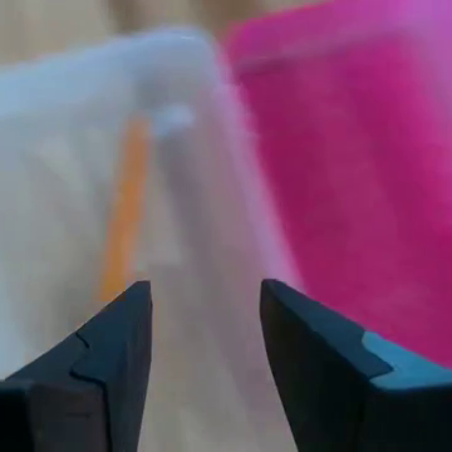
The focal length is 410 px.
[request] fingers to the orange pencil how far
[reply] 116mm
